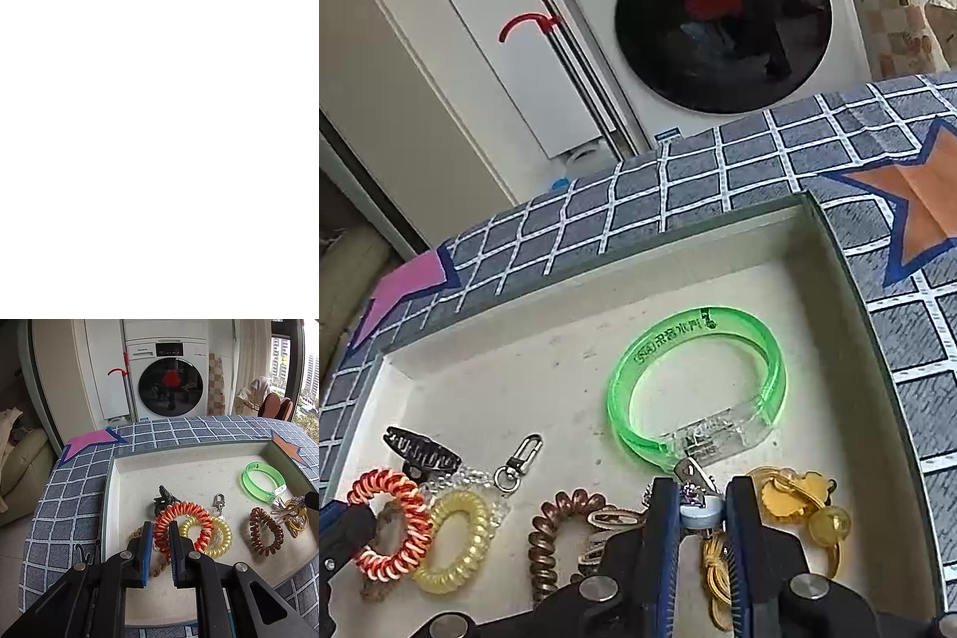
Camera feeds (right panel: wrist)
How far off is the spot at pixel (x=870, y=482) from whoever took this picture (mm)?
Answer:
Looking through the camera, the spot at pixel (x=870, y=482) is about 143 millimetres away.
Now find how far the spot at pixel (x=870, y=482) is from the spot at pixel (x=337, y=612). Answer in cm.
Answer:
The segment joining the spot at pixel (x=337, y=612) and the spot at pixel (x=870, y=482) has a length of 28.5 centimetres.
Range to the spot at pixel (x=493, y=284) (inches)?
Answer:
The distance between the lens and the spot at pixel (x=493, y=284) is 14.2 inches.
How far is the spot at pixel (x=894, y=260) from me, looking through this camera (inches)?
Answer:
The spot at pixel (x=894, y=260) is at a depth of 8.1 inches.
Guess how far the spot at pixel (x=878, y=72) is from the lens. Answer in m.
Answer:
The spot at pixel (x=878, y=72) is at a depth of 1.053 metres.
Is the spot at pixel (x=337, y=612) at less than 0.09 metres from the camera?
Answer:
no
